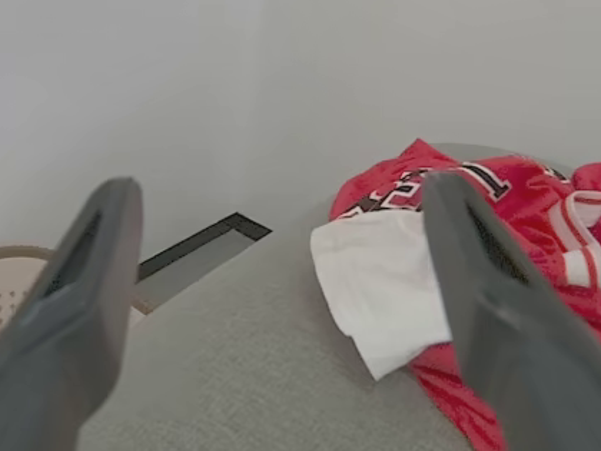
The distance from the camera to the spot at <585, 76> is 69.9 cm.
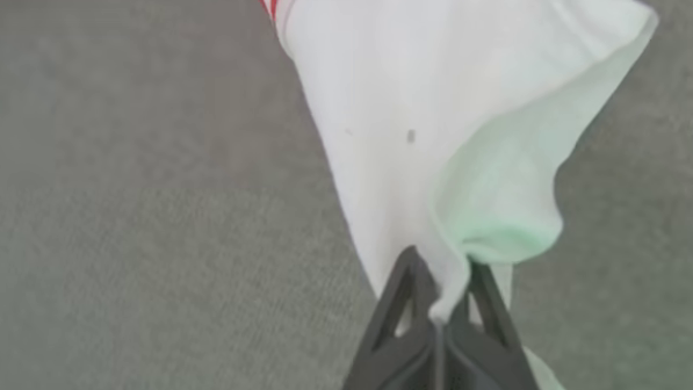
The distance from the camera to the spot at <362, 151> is 13.3 cm.
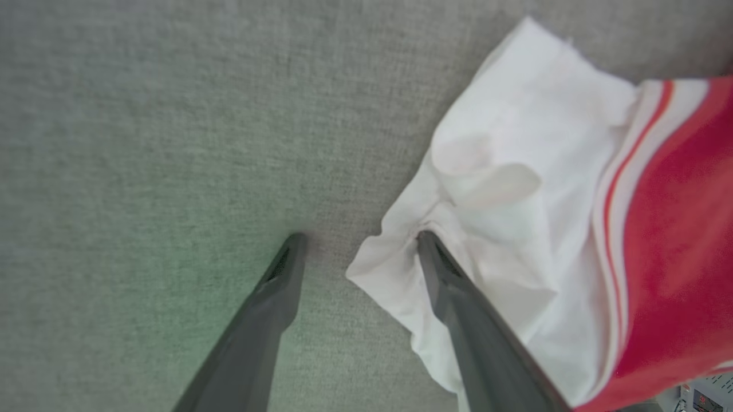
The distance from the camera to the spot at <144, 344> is 9.5 cm.
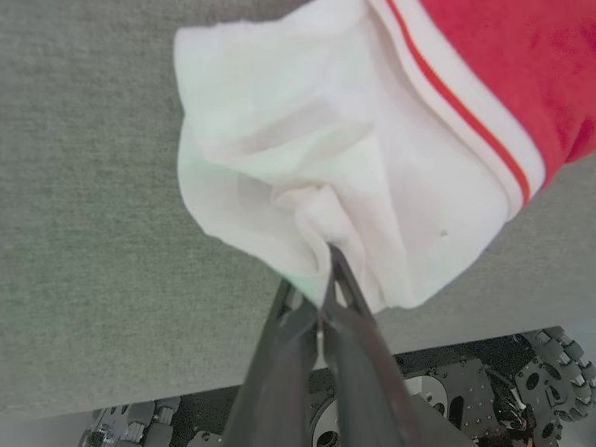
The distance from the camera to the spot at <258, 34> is 9.1 cm.
